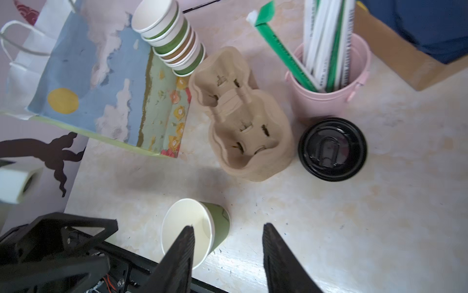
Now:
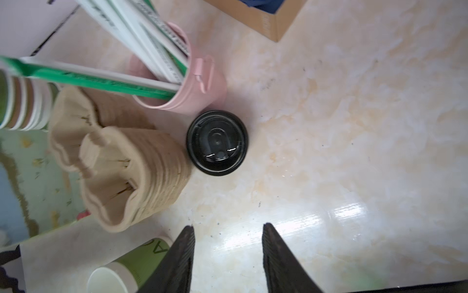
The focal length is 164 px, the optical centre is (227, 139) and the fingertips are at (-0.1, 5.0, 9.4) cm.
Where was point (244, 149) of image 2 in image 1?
[357, 168]
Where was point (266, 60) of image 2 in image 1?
[398, 102]
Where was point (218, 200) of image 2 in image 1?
[295, 201]
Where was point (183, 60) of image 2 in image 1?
[340, 68]
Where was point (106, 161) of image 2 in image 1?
[237, 116]
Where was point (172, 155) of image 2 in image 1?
[294, 138]
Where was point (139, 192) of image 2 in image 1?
[275, 151]
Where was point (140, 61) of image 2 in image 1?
[301, 52]
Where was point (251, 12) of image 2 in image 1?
[414, 56]
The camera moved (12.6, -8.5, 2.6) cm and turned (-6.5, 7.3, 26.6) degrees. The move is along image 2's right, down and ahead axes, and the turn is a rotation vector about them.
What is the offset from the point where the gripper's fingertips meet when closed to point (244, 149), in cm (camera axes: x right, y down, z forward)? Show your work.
Same point in image 1: (357, 168)
Lens distortion: small
Without the rotation = (357, 168) rotated by (6.5, -7.3, -26.6) degrees = (322, 96)
Disparity in x = 322 - 244 = 78 px
Pixels from centre = 322 - 227 = 95 px
Depth = (focal length × move right - pixels from centre × move ahead) / disparity = (164 × 12.6 - 95 × 2.6) / 78 = (2066.4 - 247) / 78 = 1819.4 / 78 = 23.3 cm
Right of the camera = (x - centre x) × depth / focal length = (244 - 227) × 23.3 / 164 = 2.4 cm
Down from the camera = (y - centre y) × depth / focal length = (149 - 139) × 23.3 / 164 = 1.4 cm
From the fingertips = (right, down, depth) - fingertips = (2.4, 1.4, 23.3) - (-0.1, 5.0, 9.4) = (2.5, -3.6, 13.9) cm
Is that point where the fingertips would close? no
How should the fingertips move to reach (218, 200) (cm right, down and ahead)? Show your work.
Same point in image 1: (295, 201)
Lens distortion: small
Without the rotation = (295, 201) rotated by (6.5, -7.3, -26.6) degrees = (286, 149)
Disparity in x = 286 - 218 = 68 px
Pixels from centre = 286 - 227 = 59 px
Depth = (focal length × move right - pixels from centre × move ahead) / disparity = (164 × 12.6 - 59 × 2.6) / 68 = (2066.4 - 153.4) / 68 = 1913 / 68 = 28.1 cm
Right of the camera ≈ -1.6 cm
Down from the camera ≈ 9.8 cm
From the fingertips = (right, down, depth) - fingertips = (-1.6, 9.8, 28.1) - (-0.1, 5.0, 9.4) = (-1.5, 4.8, 18.7) cm
Is that point where the fingertips would close? no
